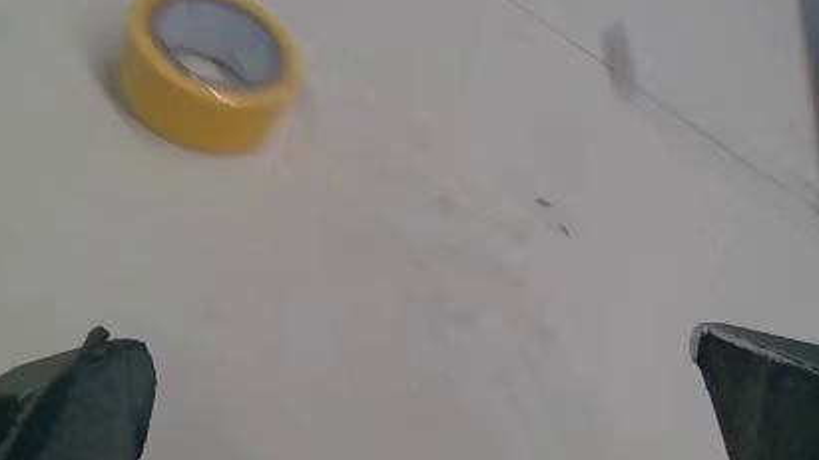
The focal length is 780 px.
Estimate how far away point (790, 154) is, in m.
0.393
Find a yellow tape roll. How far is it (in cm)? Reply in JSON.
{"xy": [208, 70], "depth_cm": 21.5}
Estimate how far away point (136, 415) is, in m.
0.095
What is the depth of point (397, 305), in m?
0.205
